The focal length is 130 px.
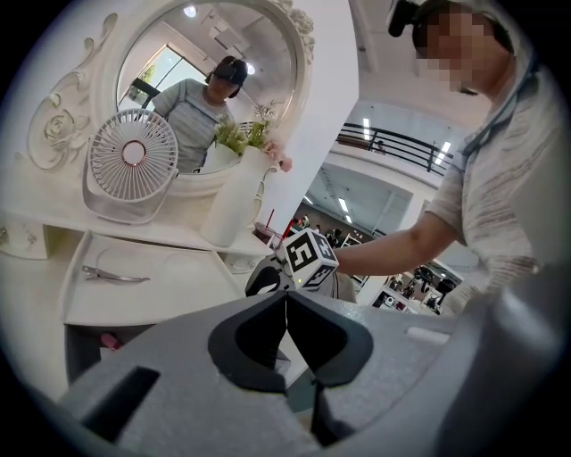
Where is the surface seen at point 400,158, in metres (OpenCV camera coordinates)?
(2.338, -1.355, 2.097)

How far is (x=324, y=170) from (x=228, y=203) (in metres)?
3.784

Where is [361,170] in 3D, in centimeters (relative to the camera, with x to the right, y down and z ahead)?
(146.8, -105.5, 229.4)

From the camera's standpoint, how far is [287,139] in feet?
1.395

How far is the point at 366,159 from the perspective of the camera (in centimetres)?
222.0

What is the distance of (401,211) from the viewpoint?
2742 mm

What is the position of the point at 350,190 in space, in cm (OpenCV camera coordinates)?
(183.7, -97.3, 355.9)

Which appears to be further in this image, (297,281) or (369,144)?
(369,144)

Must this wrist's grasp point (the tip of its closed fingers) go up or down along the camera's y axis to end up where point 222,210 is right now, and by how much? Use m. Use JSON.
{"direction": "up", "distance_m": 0.086}

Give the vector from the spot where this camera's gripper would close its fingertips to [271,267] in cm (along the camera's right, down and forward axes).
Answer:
(-3.7, 3.5, 16.3)

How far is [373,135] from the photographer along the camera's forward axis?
2.382m

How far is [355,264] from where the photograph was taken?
0.270 meters

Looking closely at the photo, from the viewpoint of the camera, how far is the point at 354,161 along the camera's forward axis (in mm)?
2397

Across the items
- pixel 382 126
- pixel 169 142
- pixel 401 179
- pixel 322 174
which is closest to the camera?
pixel 169 142

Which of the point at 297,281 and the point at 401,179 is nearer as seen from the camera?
the point at 297,281

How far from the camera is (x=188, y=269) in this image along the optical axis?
0.195 metres

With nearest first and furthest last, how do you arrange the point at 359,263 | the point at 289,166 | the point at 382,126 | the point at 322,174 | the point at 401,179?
the point at 359,263, the point at 289,166, the point at 401,179, the point at 382,126, the point at 322,174

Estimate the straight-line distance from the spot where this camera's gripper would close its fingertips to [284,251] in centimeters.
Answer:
13.6

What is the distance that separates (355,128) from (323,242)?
3763 millimetres

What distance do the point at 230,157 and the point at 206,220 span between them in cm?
24.2

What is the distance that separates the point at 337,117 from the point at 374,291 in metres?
2.343

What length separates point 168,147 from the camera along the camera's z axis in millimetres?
167

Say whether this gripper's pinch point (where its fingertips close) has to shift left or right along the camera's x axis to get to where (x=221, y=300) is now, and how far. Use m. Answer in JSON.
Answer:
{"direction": "left", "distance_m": 0.106}

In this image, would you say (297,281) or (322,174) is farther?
(322,174)

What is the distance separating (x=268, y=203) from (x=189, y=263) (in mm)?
383

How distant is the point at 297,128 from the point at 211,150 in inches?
13.16

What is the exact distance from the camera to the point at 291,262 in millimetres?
225
